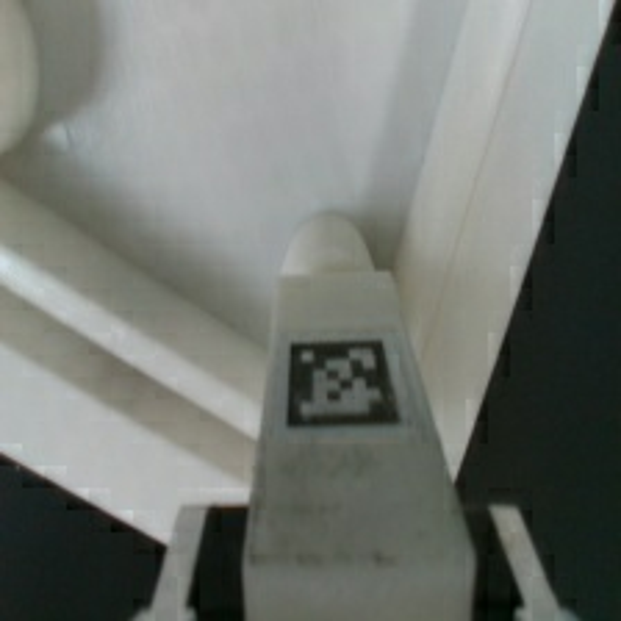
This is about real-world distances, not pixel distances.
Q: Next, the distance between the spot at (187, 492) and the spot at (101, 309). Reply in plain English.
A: Straight-line distance, the spot at (187, 492) to the spot at (101, 309): 4.0 centimetres.
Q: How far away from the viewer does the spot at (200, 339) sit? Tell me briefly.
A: The spot at (200, 339) is at a depth of 13.5 centimetres.
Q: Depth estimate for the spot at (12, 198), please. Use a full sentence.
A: In camera coordinates, the spot at (12, 198) has a depth of 13.4 centimetres.
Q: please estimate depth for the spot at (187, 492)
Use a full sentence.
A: Measured from the camera, the spot at (187, 492) is 13.5 centimetres away.
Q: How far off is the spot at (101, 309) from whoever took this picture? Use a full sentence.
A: The spot at (101, 309) appears at a camera distance of 12.1 centimetres.
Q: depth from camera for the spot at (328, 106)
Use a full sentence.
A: The camera is separated from the spot at (328, 106) by 13.9 centimetres.
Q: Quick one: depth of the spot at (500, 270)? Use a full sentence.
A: Relative to the camera, the spot at (500, 270) sits at a depth of 12.4 centimetres.
